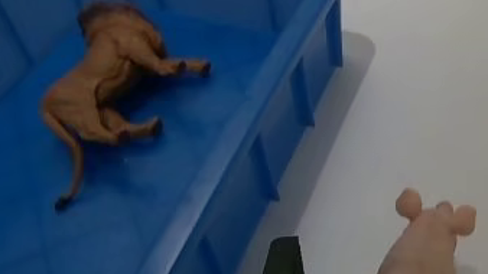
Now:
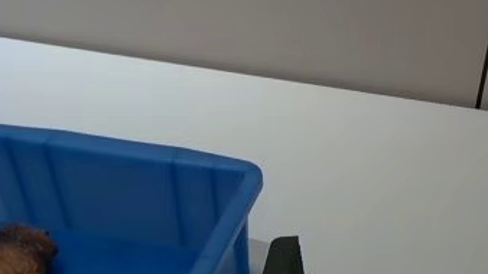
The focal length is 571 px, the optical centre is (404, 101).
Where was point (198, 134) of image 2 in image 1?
out of view
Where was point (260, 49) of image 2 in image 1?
out of view
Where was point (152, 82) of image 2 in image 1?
out of view
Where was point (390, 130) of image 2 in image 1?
out of view
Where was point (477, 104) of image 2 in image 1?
out of view
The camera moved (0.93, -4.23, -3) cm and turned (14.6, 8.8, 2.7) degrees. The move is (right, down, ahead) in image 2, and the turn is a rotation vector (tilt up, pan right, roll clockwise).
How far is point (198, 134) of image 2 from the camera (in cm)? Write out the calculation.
Match in image 1: out of view, so can't triangulate
Depth by eye ~ 45.6 cm
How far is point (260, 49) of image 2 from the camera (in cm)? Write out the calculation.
Match in image 1: out of view, so can't triangulate
Depth by eye ~ 53.6 cm
